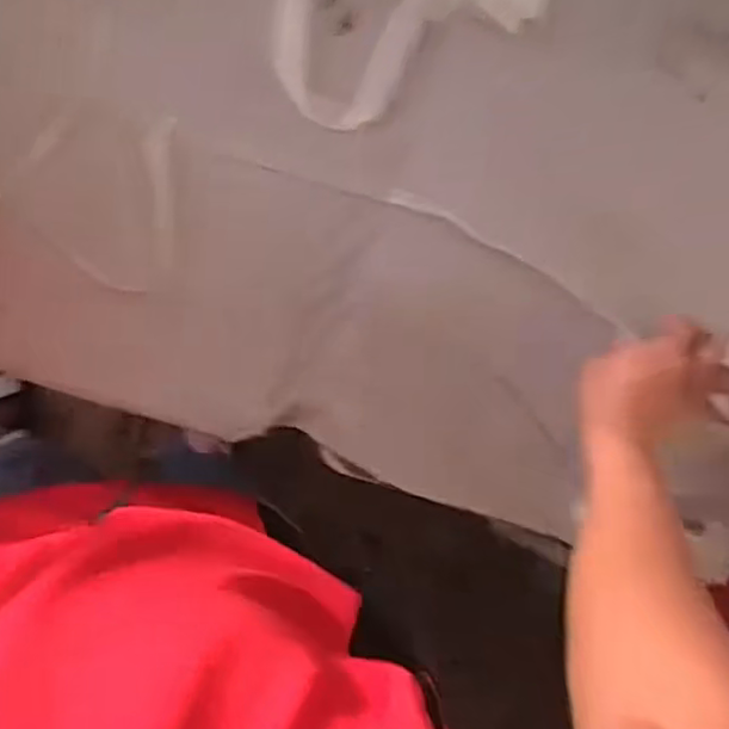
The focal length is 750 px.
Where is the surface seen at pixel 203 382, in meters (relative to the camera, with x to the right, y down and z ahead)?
(-0.148, 0.015, 0.644)

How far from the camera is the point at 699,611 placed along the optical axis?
47.8 cm

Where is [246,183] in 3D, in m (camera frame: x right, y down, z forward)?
(-0.108, -0.157, 0.637)

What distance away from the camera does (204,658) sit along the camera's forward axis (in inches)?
11.33

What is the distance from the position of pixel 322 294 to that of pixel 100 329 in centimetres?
20.1

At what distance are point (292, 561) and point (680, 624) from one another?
0.206 m

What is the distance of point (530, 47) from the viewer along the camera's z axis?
69.8cm

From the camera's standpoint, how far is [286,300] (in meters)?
0.670

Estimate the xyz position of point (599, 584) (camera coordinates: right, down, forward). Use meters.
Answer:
(0.126, 0.129, 0.497)

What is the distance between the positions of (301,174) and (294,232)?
0.160 ft

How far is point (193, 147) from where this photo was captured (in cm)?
60.8

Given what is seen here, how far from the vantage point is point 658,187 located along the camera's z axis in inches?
30.24

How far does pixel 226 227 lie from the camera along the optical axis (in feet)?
2.101

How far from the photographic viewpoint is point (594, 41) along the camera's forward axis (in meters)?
0.716

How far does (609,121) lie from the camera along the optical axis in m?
0.738

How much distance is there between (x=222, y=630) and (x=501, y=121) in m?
0.539
